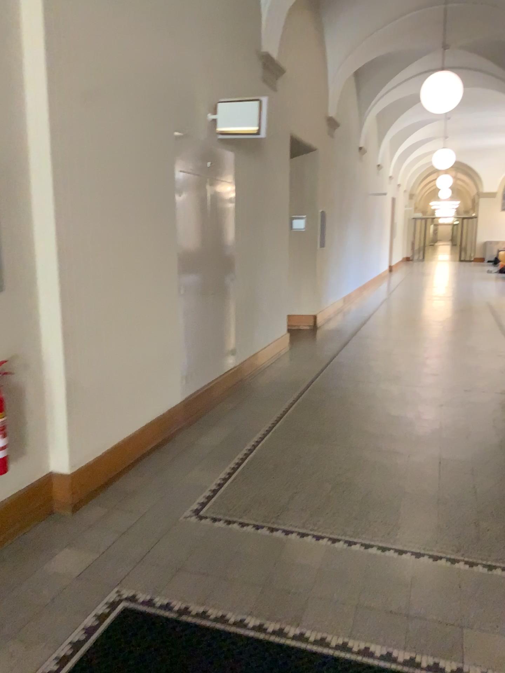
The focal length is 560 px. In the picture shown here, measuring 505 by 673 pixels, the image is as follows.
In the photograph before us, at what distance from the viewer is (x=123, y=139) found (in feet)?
11.1

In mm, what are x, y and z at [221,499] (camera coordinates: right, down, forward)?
(-173, 969, 3199)

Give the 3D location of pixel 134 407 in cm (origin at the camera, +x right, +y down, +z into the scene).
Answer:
(-77, 52, 372)

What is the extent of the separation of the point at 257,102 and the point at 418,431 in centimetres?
288

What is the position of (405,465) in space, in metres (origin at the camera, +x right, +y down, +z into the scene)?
(1.00, 0.89, 3.66)

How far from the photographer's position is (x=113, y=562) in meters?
2.58

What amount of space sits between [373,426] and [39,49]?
3.36 m

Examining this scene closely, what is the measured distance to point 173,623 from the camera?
2.21 metres

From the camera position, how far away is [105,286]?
131 inches

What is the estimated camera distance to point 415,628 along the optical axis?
85.2 inches

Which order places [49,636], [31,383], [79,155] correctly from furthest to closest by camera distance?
[79,155]
[31,383]
[49,636]

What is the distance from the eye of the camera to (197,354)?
15.2 feet

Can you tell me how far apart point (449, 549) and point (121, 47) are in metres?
3.23

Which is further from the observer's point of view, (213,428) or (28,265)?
(213,428)

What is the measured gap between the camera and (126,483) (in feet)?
11.2

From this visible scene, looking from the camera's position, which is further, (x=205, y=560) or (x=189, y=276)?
(x=189, y=276)

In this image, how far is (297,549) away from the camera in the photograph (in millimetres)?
2703

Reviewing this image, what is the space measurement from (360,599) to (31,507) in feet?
5.56

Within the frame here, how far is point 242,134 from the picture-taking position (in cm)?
449

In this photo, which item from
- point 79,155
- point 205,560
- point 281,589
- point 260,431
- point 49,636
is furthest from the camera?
point 260,431

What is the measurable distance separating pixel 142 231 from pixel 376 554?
2.37m

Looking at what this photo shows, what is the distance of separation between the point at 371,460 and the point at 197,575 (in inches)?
64.9

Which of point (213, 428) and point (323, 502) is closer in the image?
point (323, 502)
